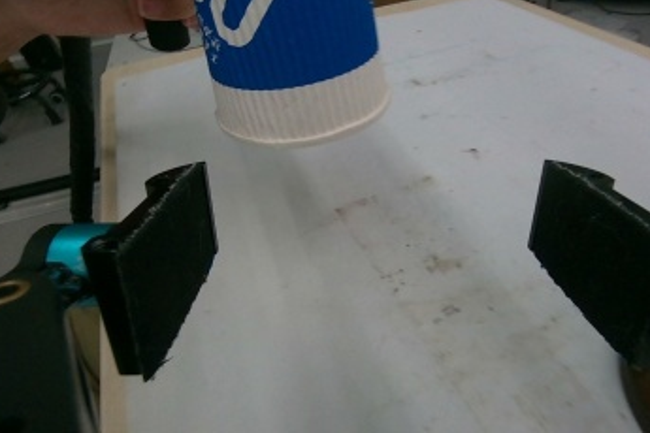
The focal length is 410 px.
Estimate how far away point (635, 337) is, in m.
0.073
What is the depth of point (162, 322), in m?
0.080
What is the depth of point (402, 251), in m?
0.245
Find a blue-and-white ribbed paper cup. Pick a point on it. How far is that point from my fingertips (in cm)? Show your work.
Where the fingertips would meet: at (373, 230), depth: about 11.2 cm
Blue-and-white ribbed paper cup: at (289, 31), depth: about 13.5 cm
Forward = object depth - fingertip depth = 13.5 - 11.2 = 2.3 cm
Right of the fingertips: about -2.6 cm
Down from the fingertips: about -6.5 cm
Total distance = sqrt(forward^2 + right^2 + down^2) = sqrt(2.3^2 + (-2.6)^2 + (-6.5)^2) = 7.4 cm
